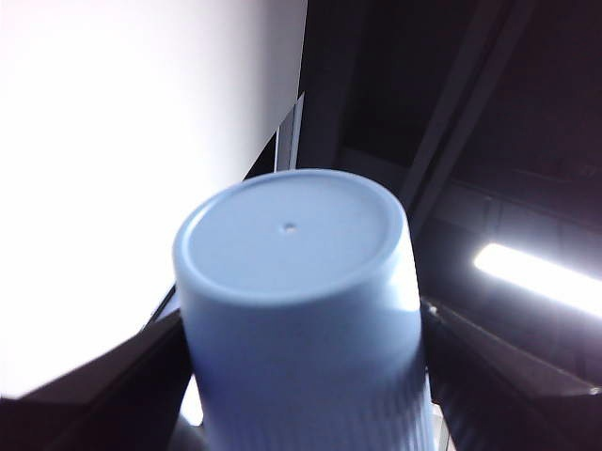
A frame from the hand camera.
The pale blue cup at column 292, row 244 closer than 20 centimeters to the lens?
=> Yes.
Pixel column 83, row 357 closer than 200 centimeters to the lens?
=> Yes.
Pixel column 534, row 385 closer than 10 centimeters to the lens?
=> Yes.
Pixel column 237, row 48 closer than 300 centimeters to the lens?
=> Yes.
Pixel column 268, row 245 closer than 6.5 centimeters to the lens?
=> No.
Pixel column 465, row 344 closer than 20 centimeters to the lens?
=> Yes.
